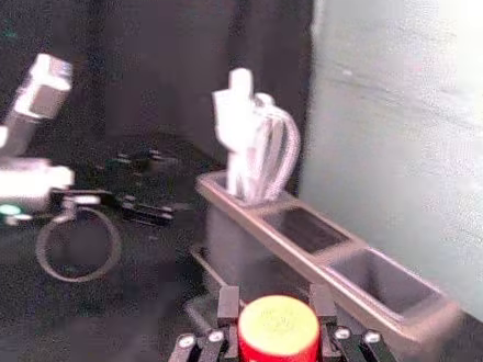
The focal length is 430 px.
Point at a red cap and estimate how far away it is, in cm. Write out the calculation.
Pixel: (278, 340)
Opposite edges: (238, 342), (319, 342)
Span in pixels = 319 - 238 = 81 px
True span ≈ 2.4 cm
Distance from the camera = focal length × true span / span in pixels = 430 × 2.4 / 81 = 12.7 cm
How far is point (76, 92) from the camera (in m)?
0.841
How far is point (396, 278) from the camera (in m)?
0.299
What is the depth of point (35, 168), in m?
0.440
